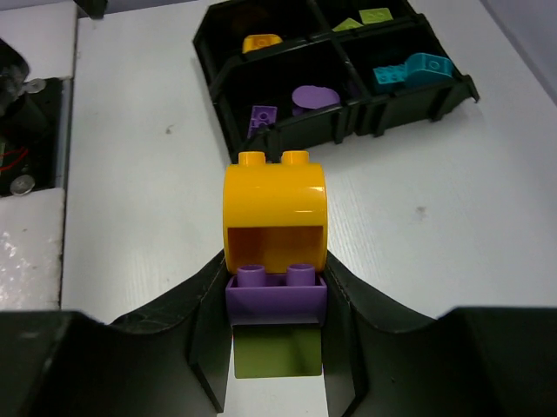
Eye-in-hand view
Of pixel (210, 185) and pixel (540, 49), the camera is closer to pixel (210, 185).
distance from pixel (498, 119) to pixel (188, 121) is roughly 17.5 in
Measured in 3D, the distance from pixel (210, 185) to pixel (540, 49) is 22.0 in.
The depth of pixel (311, 196) is 4.1 in.
